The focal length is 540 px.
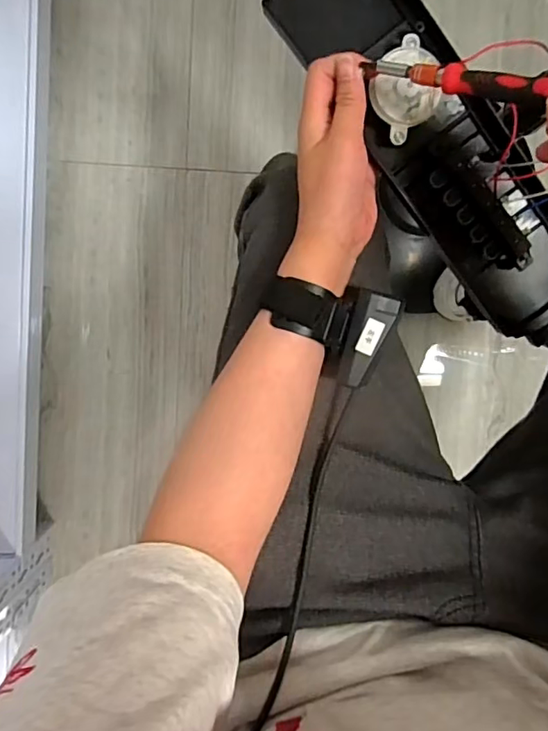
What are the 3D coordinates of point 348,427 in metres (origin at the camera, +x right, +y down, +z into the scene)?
(0.058, 0.047, 0.417)

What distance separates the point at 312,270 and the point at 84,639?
9.58 inches

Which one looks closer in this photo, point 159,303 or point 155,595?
point 155,595

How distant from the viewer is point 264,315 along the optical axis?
37.3 centimetres

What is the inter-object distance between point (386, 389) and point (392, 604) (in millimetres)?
154

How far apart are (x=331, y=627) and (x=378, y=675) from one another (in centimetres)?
4.3

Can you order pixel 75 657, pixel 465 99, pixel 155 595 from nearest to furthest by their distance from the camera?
pixel 75 657 → pixel 155 595 → pixel 465 99

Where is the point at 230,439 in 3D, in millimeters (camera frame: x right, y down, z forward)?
(-27, 46, 352)

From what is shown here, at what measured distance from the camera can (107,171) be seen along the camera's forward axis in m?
0.940

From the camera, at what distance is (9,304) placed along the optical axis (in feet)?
2.710

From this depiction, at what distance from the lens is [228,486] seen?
0.347 metres

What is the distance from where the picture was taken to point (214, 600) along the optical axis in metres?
0.321

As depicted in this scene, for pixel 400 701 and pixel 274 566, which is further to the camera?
pixel 274 566

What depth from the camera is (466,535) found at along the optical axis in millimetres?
431

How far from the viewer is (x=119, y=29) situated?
0.923 meters

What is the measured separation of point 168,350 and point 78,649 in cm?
70.6

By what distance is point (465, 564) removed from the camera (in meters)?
0.417

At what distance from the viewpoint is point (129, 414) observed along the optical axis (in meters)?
0.968

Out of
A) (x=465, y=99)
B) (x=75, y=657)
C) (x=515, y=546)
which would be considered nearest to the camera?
(x=75, y=657)

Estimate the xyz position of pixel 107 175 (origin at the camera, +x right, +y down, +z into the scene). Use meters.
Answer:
(-0.287, -0.331, 0.940)

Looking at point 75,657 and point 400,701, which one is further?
point 400,701

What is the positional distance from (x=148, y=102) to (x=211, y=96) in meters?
0.109

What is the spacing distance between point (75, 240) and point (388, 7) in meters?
0.707
